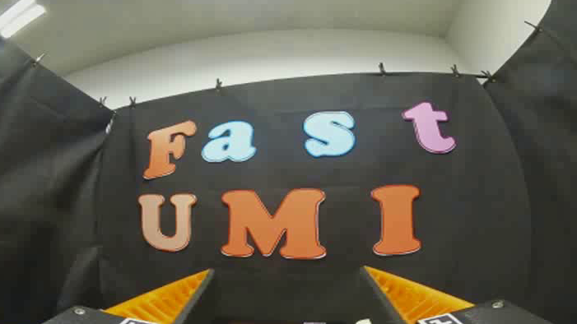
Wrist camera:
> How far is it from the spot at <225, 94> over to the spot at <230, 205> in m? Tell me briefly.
About 0.656 m, straight-line.
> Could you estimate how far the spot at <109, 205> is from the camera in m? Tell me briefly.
Roughly 0.882 m.
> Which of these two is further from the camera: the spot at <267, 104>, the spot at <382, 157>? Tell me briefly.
My answer is the spot at <267, 104>.
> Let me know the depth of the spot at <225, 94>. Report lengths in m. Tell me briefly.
Approximately 1.157 m.
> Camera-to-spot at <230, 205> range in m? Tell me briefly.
I'd say 0.946 m.
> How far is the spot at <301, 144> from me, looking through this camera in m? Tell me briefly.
Depth: 1.006 m.
